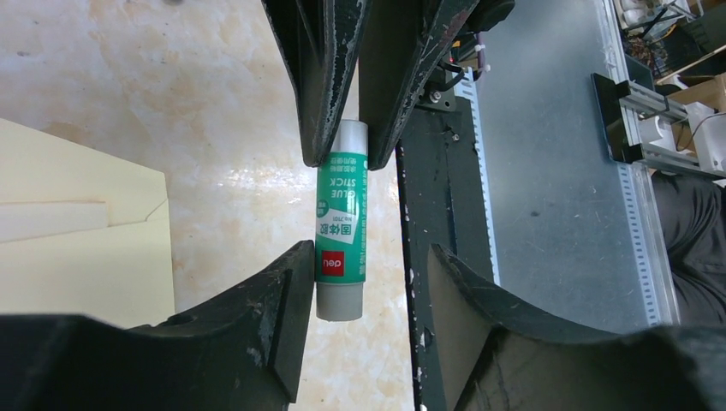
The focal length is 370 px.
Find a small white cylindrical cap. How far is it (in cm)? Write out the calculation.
Location: (339, 299)
Edge pixels: (317, 301), (362, 301)
Size in the image = 362 − 317 = 45 px
Actual size ≈ 1.6 cm
Distance = focal length × actual size ÷ size in the image = 370 × 1.6 ÷ 45 = 13.2 cm
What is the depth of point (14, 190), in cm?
22.8
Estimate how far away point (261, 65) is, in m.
0.34
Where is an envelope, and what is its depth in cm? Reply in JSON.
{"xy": [92, 270], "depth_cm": 24.0}
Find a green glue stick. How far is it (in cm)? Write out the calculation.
Location: (343, 170)
Edge pixels: (339, 320), (342, 120)
Size in the image = √((342 − 339)² + (320 − 120)²) = 200 px
Actual size ≈ 7.2 cm
Distance = focal length × actual size ÷ size in the image = 370 × 7.2 ÷ 200 = 13.3 cm
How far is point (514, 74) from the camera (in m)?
0.54
